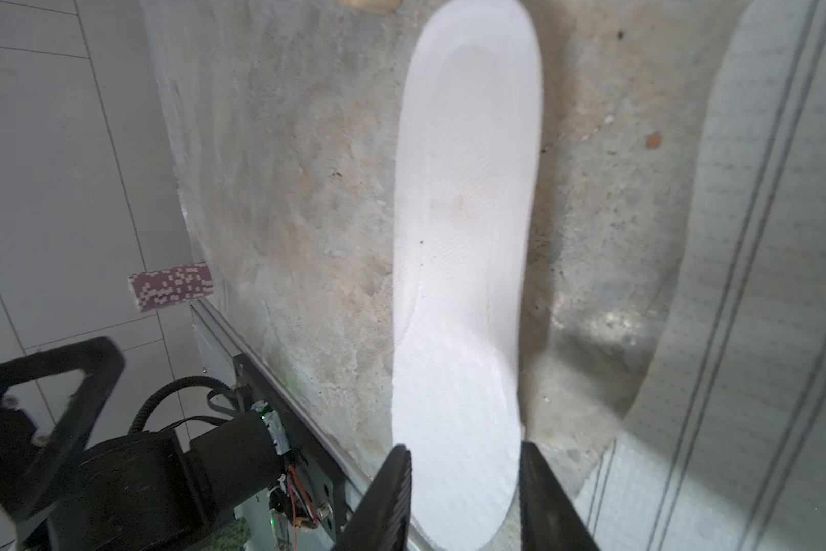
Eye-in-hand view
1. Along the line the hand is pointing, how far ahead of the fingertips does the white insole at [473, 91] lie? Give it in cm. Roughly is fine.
6
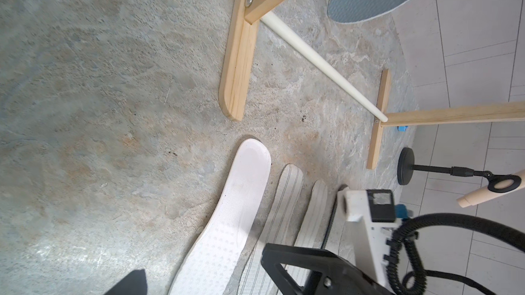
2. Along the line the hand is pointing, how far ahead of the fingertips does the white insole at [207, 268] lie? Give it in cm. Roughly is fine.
9
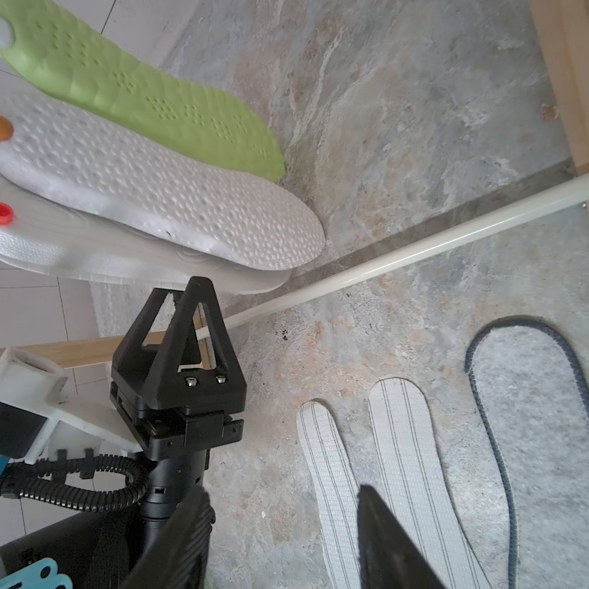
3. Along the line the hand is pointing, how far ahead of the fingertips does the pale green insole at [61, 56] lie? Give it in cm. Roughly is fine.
16
